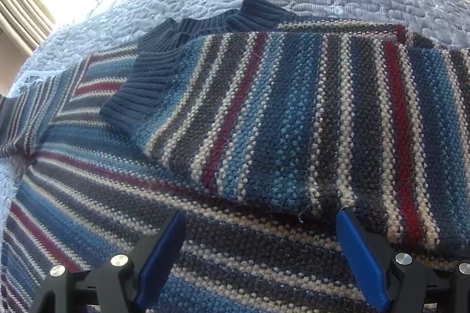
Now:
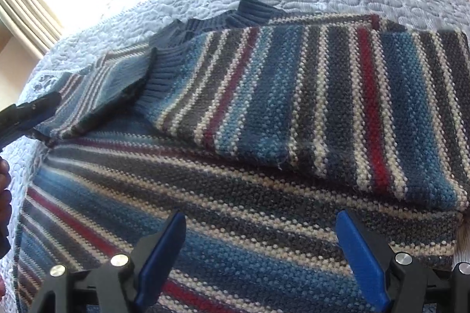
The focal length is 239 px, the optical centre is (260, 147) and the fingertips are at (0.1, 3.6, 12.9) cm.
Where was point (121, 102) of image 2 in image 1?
[105, 115]
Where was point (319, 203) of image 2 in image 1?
[341, 256]
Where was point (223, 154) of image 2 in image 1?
[228, 198]
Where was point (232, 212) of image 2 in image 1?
[240, 267]
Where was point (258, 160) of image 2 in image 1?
[273, 208]
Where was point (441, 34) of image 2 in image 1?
out of view
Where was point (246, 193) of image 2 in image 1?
[257, 246]
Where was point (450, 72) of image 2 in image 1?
out of view
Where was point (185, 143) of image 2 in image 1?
[180, 176]
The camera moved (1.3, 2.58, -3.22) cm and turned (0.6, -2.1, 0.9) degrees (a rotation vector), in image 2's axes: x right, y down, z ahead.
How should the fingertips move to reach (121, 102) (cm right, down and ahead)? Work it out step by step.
In image 1: (105, 115)
Lens distortion: too large to triangulate
Estimated depth ≈ 23.9 cm
Right of the camera ≈ -16.1 cm
Down from the camera ≈ -5.2 cm
Offset = (right, down, depth) - fingertips = (-16.1, -5.2, 23.9) - (0.1, 3.6, 12.9) = (-16.2, -8.8, 11.0) cm
Would closing now pinch that exact spot? no
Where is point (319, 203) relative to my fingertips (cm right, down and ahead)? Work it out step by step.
In image 1: (341, 256)
Lens distortion: too large to triangulate
Estimated depth ≈ 14.6 cm
Right of the camera ≈ 3.7 cm
Down from the camera ≈ 3.6 cm
Offset = (right, down, depth) - fingertips = (3.7, 3.6, 14.6) - (0.1, 3.6, 12.9) = (3.6, 0.0, 1.7) cm
Would closing now pinch that exact spot? no
